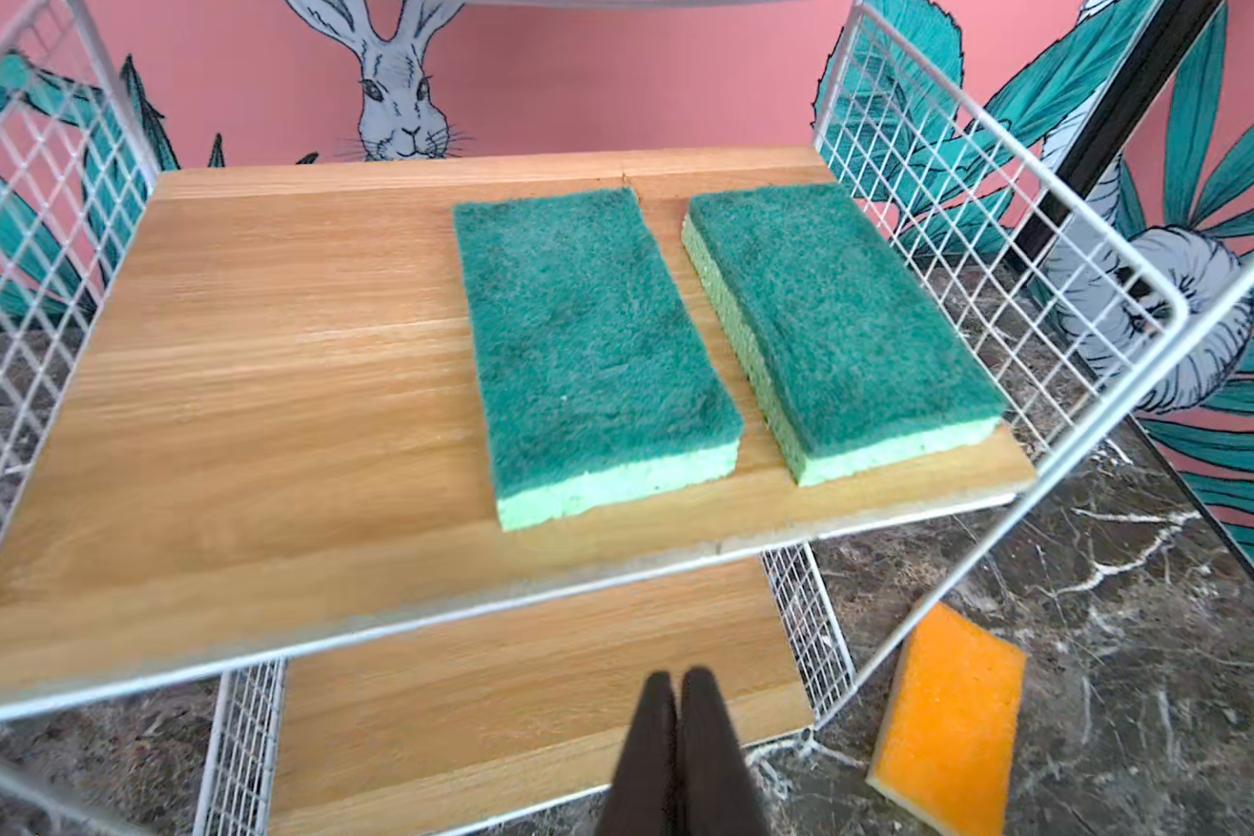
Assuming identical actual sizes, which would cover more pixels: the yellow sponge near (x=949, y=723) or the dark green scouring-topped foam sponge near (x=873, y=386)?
the dark green scouring-topped foam sponge
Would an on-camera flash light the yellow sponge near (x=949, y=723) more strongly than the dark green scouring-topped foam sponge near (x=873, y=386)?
no
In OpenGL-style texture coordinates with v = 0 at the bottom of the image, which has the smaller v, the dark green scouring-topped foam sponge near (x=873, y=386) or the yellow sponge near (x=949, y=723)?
the yellow sponge
